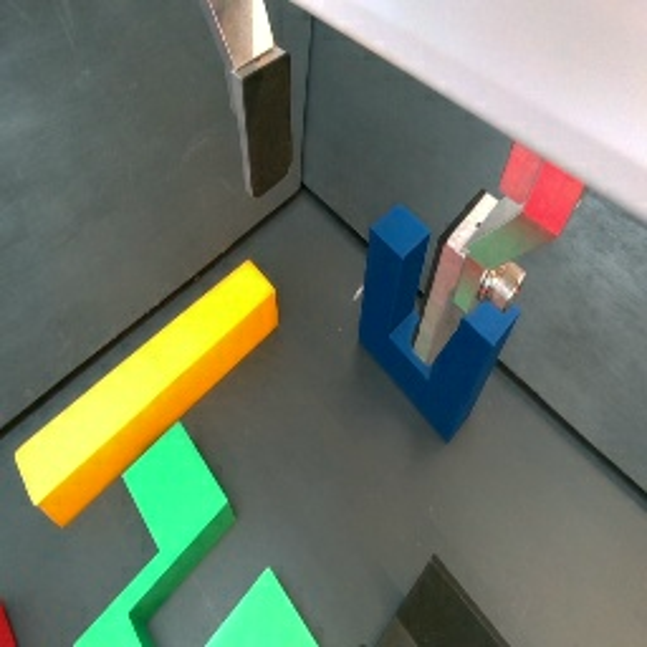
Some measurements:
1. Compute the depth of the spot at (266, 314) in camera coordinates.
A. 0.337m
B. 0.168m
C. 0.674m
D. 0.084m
A.
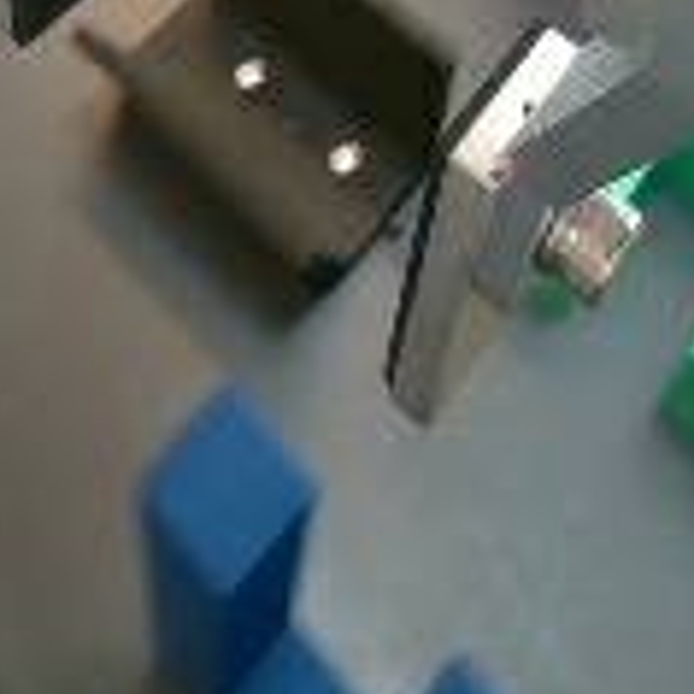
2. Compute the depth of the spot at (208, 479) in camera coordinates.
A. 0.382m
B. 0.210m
B.
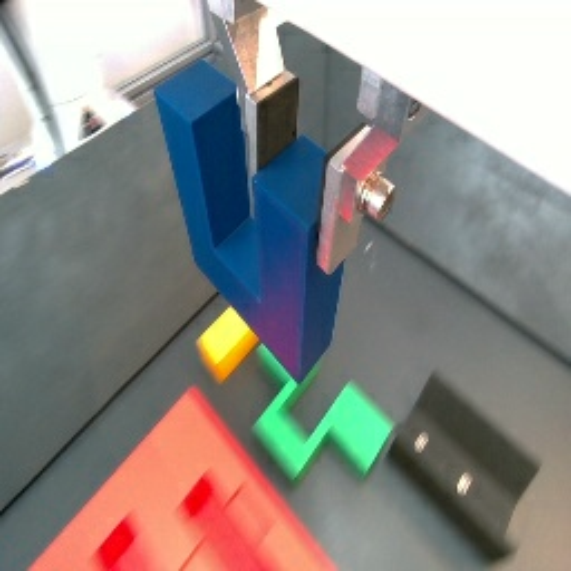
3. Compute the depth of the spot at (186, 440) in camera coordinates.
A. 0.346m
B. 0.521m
A.
